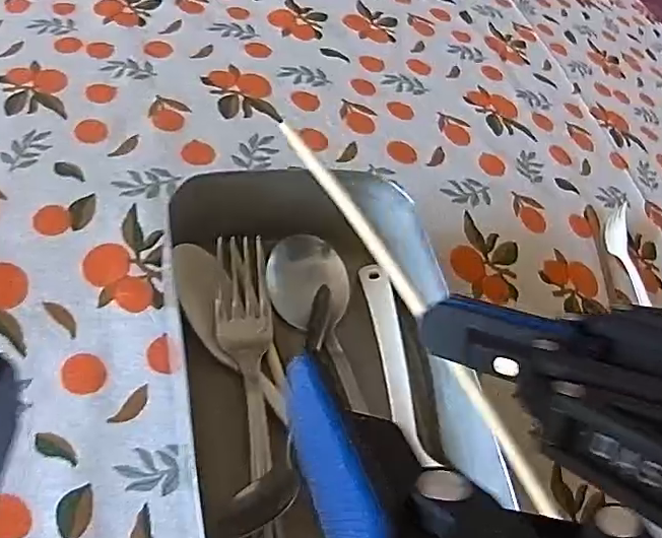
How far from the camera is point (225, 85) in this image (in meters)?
0.412

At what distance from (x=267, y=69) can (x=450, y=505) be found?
39.8 centimetres

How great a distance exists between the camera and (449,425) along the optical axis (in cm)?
28.0

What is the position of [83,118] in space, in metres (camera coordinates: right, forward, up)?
(-0.153, 0.360, 0.094)

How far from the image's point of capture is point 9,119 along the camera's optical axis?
0.343 metres

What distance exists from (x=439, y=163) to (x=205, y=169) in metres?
0.161

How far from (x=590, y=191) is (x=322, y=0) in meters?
0.278

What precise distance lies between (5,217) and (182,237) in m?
0.104

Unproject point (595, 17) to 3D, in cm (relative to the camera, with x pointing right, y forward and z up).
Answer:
(34.0, 67.1, 28.5)

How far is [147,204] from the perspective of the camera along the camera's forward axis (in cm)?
33.4

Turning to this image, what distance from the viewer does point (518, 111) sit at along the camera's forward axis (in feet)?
1.606

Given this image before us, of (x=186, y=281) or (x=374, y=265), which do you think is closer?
(x=186, y=281)

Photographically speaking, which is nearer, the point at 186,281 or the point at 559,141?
the point at 186,281

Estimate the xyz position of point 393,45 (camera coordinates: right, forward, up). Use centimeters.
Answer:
(5.8, 49.8, 18.2)

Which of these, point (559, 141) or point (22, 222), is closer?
point (22, 222)

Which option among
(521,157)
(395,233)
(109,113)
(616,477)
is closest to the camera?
(616,477)

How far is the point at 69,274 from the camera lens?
29.5cm

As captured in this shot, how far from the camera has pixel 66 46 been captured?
39.8cm

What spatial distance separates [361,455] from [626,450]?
3.06 inches

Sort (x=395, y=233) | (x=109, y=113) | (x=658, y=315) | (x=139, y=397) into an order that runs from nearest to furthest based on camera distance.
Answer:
(x=658, y=315)
(x=139, y=397)
(x=395, y=233)
(x=109, y=113)

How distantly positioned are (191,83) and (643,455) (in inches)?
14.31

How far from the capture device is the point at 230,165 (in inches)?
14.49

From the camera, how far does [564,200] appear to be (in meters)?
0.438
